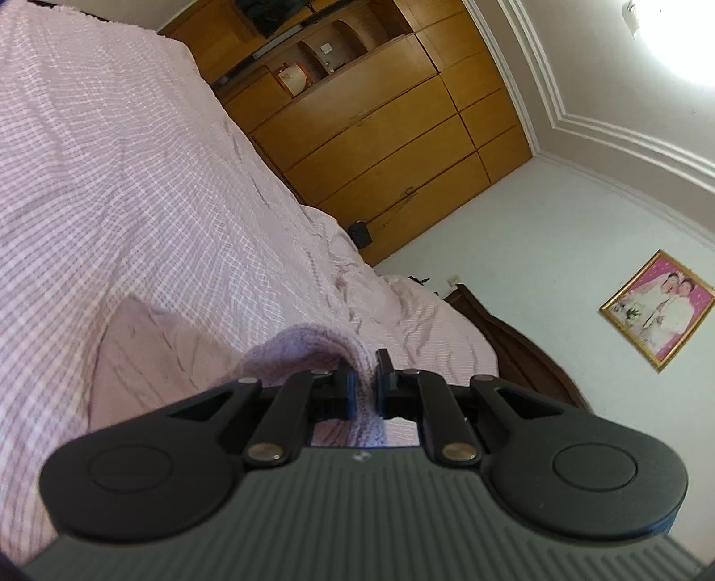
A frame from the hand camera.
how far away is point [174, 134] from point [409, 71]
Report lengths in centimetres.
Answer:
276.0 cm
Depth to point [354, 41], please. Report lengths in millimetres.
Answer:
2738 mm
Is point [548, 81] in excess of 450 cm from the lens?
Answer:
No
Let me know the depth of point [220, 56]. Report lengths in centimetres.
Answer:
244.6 cm
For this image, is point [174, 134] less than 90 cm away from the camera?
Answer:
Yes
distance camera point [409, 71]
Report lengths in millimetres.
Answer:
2624 mm
